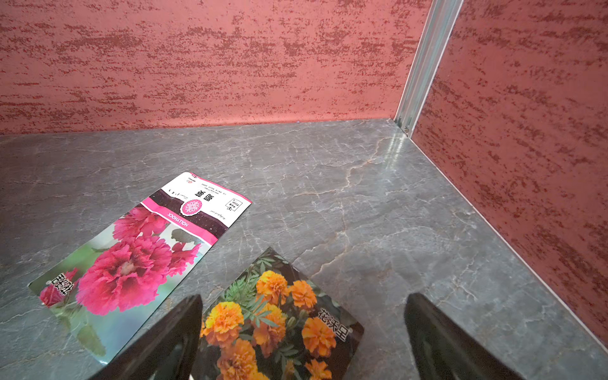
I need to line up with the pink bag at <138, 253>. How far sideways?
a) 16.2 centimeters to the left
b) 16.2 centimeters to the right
a
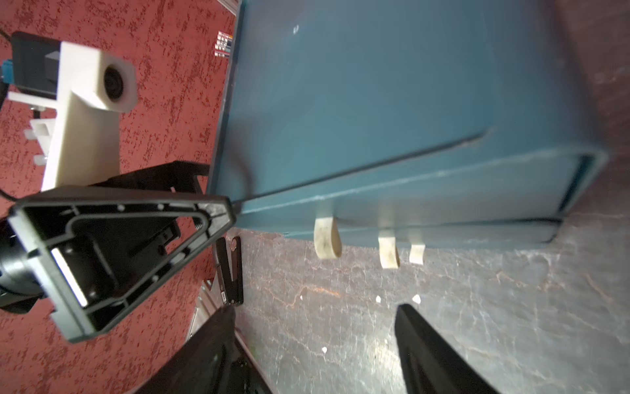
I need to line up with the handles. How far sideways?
0.7 centimeters to the right
